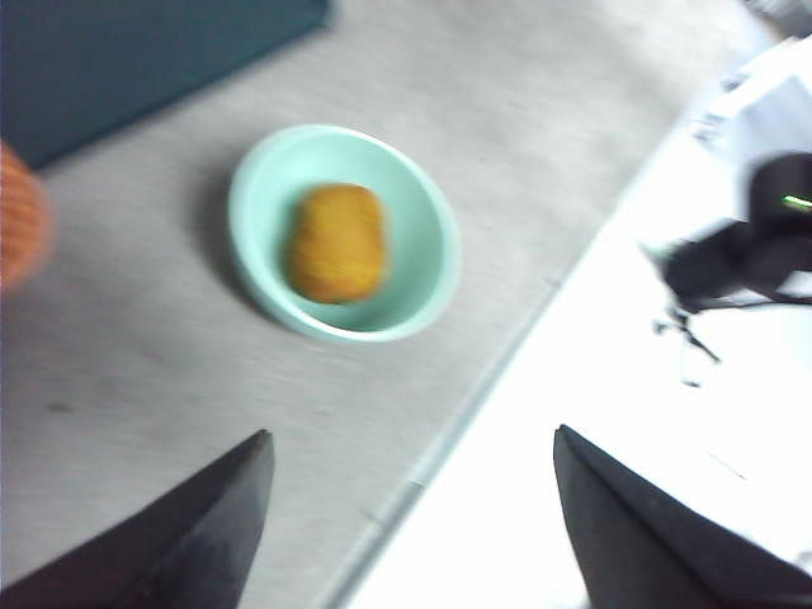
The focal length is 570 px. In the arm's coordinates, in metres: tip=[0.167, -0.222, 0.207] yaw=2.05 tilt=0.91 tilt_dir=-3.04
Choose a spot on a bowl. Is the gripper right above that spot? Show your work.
Bowl: pixel (419, 254)
Going straight down, the gripper lands at: (248, 531)
Offset right in the picture: about 0.071 m
Offset up in the picture: about 0.149 m
Picture right, in the arm's axes = (cos(yaw), sin(yaw)) = (cos(2.05), sin(2.05)) = (-0.461, 0.887)
Picture up, in the arm's axes = (-sin(yaw), cos(yaw)) = (-0.887, -0.461)
Move = offset right * picture right + offset up * picture up = 0.071 * (-0.461, 0.887) + 0.149 * (-0.887, -0.461) = (-0.165, -0.006) m
Goal = tip + move = (0.167, -0.222) + (-0.165, -0.006) = (0.002, -0.228) m
Length of the move = sqrt((-0.165)^2 + (-0.006)^2) = 0.165 m
Lined up (within 0.02 m)? 0.165 >= 0.02, so no
